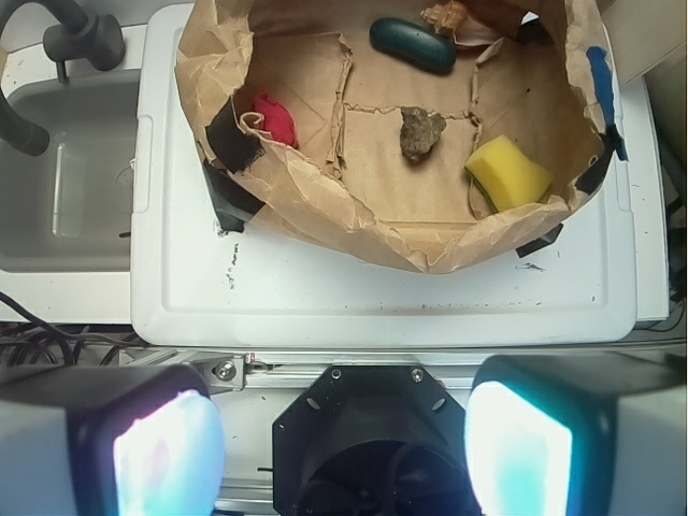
Could you tell me how far apart the surface at x=134, y=95 and the white board @ x=376, y=302 really are, in inches? Answer in a sentence.
Answer:
As the crow flies, the surface at x=134, y=95 to the white board @ x=376, y=302 is 11.7 inches.
How much more distant from the viewpoint is the surface at x=340, y=337 than the surface at x=530, y=185, in inches? Answer in a sentence.
Answer:
Behind the surface at x=530, y=185, at a greater camera distance, sits the surface at x=340, y=337, by 1.5 inches.
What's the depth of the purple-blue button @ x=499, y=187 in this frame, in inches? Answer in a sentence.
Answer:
This image doesn't seem to have a purple-blue button in it.
Of the surface at x=463, y=180 and the green sponge, is the latter farther from the camera? (Y/N)
Answer:
N
Estimate how far the sink @ x=63, y=183 lies from the surface at x=441, y=296 in the physical scene. I need it in inches. Answer in a sentence.
Answer:
The sink @ x=63, y=183 lies at a distance from the surface at x=441, y=296 of about 16.0 inches.
What is the distance between the camera and the surface at x=559, y=128, in inches? Answer in a sentence.
Answer:
Measured from the camera, the surface at x=559, y=128 is 10.4 inches away.
